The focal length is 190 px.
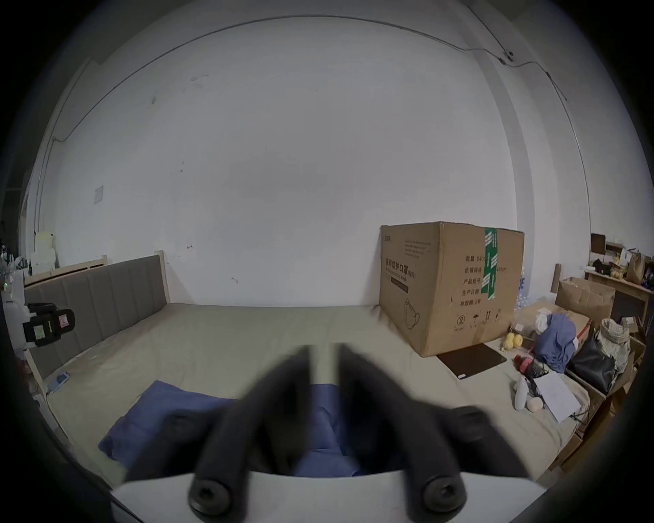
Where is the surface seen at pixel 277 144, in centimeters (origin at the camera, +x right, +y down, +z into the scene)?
(-31.1, -72.8, 103.8)

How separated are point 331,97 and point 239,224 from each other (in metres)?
1.047

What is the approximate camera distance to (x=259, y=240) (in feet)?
3.676

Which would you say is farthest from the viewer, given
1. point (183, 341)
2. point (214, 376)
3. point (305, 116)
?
point (305, 116)

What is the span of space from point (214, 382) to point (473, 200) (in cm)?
184.5

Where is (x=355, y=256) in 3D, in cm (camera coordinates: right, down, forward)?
(17.0, -3.6, 117.3)

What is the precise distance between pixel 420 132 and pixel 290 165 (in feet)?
3.080

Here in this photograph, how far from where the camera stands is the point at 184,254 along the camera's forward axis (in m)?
1.094

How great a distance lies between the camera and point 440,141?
1.083 metres

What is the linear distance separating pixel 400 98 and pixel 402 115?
0.171 metres

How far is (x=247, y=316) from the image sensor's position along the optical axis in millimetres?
999

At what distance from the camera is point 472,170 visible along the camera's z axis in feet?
3.701

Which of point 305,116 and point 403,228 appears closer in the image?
point 403,228

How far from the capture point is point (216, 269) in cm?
112.5

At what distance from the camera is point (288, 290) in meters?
1.176

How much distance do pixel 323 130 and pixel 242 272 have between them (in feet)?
3.400

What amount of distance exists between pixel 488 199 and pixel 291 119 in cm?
161.8

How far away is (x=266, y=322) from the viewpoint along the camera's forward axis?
0.934m

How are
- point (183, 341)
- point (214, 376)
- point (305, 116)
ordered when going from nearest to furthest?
point (214, 376) → point (183, 341) → point (305, 116)

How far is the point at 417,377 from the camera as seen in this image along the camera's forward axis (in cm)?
51.3

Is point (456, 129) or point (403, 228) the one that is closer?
point (403, 228)

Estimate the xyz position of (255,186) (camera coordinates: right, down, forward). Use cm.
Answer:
(-43.2, -46.1, 106.9)

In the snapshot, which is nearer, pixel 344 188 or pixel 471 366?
pixel 471 366
